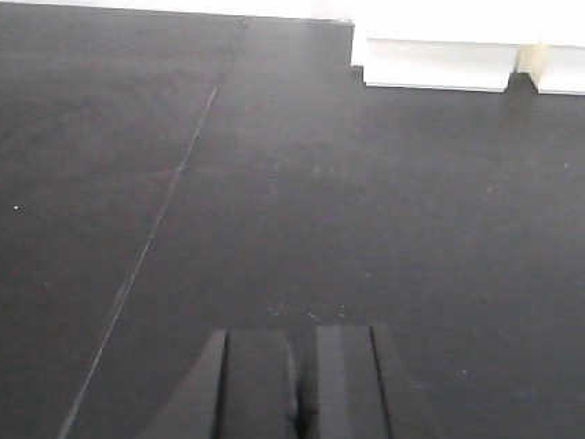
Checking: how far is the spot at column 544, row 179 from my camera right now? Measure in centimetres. 47.8 cm
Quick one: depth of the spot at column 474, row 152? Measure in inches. 20.2 in
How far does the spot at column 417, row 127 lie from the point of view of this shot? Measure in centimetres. 54.6 cm
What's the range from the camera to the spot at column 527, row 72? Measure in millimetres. 626 mm
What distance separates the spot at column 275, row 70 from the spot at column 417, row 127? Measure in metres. 0.169 m
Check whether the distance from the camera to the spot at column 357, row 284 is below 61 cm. Yes
